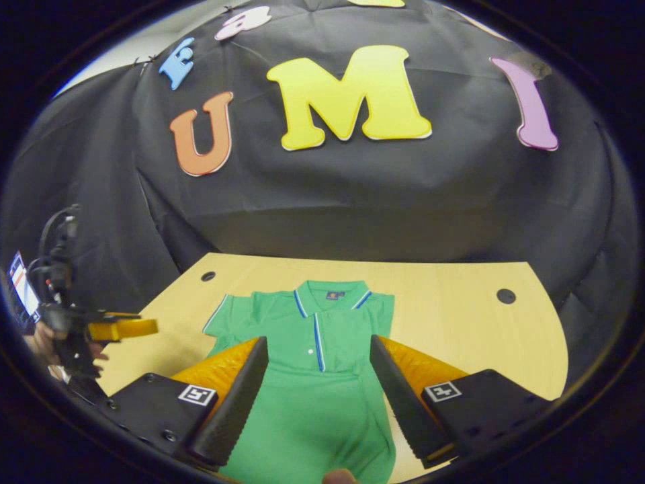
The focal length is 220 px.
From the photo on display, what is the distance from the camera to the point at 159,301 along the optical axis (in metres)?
0.507

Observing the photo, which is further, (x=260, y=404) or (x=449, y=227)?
(x=449, y=227)

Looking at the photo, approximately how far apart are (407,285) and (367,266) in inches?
5.23

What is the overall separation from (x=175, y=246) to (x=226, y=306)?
1.795ft

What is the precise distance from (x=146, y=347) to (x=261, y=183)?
0.589 m

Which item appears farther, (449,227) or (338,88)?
(449,227)

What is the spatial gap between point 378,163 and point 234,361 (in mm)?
477

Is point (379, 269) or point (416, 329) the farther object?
point (379, 269)

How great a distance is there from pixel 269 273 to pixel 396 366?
1.796 ft

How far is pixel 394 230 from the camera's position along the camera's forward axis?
20.48 inches

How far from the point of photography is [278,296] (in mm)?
502

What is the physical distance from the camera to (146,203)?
0.658m

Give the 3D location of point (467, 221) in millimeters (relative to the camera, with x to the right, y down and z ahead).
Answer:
(357, -59, 441)

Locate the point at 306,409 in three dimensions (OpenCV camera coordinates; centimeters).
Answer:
(-2.1, 28.3, 22.7)

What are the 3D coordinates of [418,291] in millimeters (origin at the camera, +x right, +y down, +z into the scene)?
(223, 127, 450)

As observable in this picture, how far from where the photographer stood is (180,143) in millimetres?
557

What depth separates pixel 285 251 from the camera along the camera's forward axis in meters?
0.665

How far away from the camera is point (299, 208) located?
1.839 feet

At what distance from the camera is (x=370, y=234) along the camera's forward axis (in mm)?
547

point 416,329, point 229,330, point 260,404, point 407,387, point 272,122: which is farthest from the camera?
point 272,122

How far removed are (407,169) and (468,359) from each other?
0.450m

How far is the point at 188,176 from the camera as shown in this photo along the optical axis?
2.019 ft

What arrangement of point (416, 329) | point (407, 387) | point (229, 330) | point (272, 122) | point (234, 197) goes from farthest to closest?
point (234, 197)
point (272, 122)
point (229, 330)
point (416, 329)
point (407, 387)
